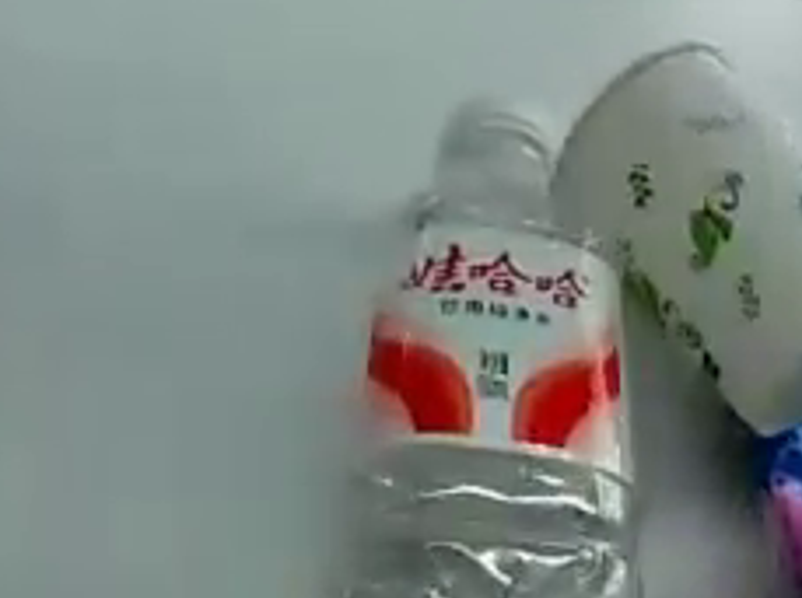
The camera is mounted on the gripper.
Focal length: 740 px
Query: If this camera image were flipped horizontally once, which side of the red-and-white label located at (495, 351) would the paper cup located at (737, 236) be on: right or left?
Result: left
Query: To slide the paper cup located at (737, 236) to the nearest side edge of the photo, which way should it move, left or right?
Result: right
